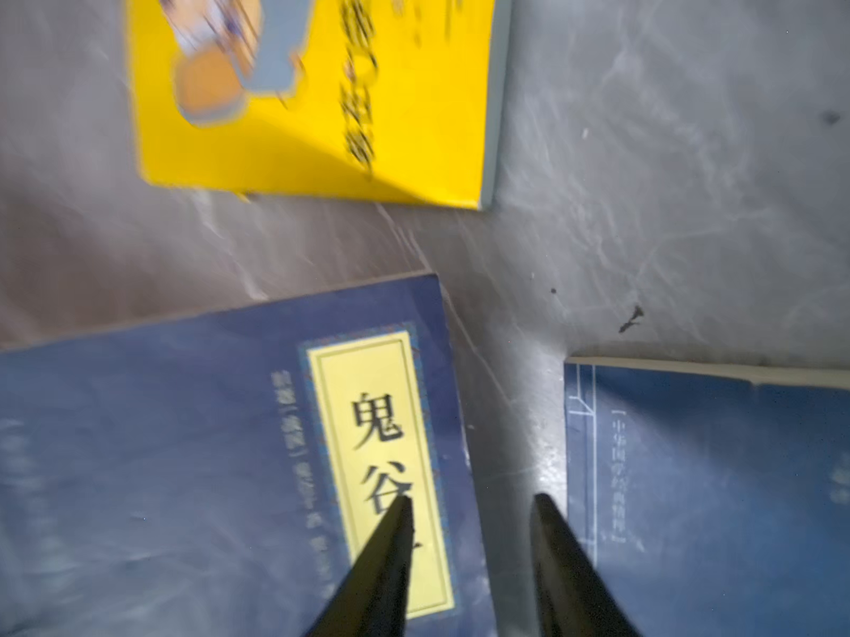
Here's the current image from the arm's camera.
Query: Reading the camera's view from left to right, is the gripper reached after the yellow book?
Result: yes
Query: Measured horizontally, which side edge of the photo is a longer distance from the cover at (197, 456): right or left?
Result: right
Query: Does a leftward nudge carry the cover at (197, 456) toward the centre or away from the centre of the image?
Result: away from the centre
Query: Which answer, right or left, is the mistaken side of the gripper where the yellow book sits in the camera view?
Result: right
